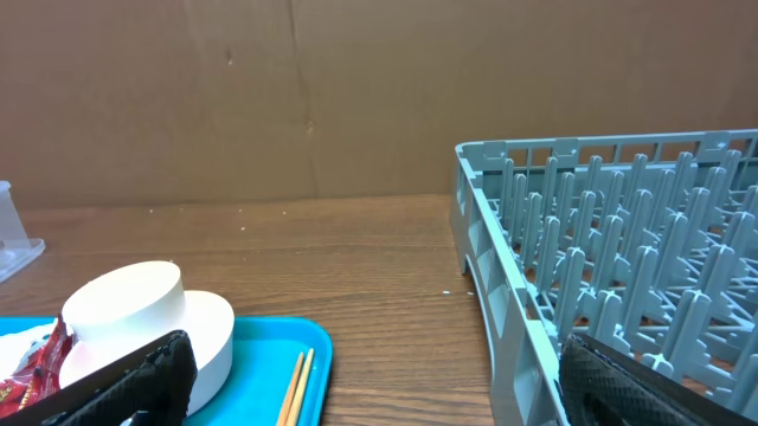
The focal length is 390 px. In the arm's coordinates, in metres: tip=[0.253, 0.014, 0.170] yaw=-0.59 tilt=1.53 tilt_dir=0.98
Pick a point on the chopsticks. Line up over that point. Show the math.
Chopsticks: pixel (297, 385)
Where the gripper would land: below the image
Error right in the image ≈ -0.076 m
Error up in the image ≈ 0.143 m
Image right, in the arm's axes = (cos(yaw), sin(yaw)) = (cos(-0.59), sin(-0.59)) = (0.831, -0.556)
Image up, in the arm's axes = (-sin(yaw), cos(yaw)) = (0.556, 0.831)
Move = error right * image right + error up * image up = -0.076 * (0.831, -0.556) + 0.143 * (0.556, 0.831) = (0.016, 0.161) m
Goal = tip + move = (0.253, 0.014) + (0.016, 0.161) = (0.269, 0.175) m
Length of the move = sqrt(0.016^2 + 0.161^2) = 0.162 m
Lined up to begin with (within 0.02 m)? 0.162 >= 0.02, so no
